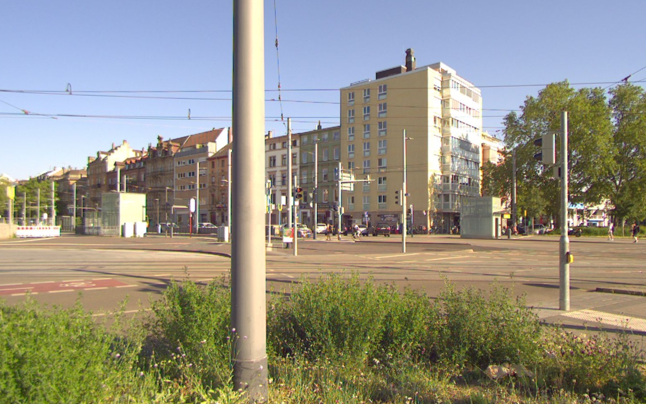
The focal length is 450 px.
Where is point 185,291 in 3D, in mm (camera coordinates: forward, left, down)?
(9303, 2916, 1821)

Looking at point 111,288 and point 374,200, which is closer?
point 111,288

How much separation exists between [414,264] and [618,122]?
59.8 meters

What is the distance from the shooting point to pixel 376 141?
69.3 metres

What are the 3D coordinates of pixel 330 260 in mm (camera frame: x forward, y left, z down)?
(17014, -285, 2142)

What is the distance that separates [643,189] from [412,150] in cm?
2949

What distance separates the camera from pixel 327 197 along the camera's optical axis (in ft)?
246

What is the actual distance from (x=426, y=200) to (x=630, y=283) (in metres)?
53.7

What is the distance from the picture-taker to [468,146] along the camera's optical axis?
238 ft

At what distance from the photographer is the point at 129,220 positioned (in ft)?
140

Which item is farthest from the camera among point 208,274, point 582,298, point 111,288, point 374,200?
point 374,200

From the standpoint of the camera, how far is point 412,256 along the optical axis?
1901 centimetres

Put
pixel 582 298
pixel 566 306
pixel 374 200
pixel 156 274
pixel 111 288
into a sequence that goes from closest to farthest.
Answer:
pixel 566 306, pixel 582 298, pixel 111 288, pixel 156 274, pixel 374 200

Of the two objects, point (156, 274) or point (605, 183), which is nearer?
point (156, 274)

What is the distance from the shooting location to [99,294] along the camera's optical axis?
29.2 feet

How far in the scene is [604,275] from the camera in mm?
12738

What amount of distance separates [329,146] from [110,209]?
39799 millimetres

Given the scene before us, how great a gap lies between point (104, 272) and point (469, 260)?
12799 mm

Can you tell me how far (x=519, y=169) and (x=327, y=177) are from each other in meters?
29.2

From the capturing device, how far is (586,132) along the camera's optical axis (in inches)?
2136

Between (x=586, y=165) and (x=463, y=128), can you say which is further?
(x=463, y=128)

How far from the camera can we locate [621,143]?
5774cm

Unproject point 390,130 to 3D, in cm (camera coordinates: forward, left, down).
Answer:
(6731, -1011, -1021)
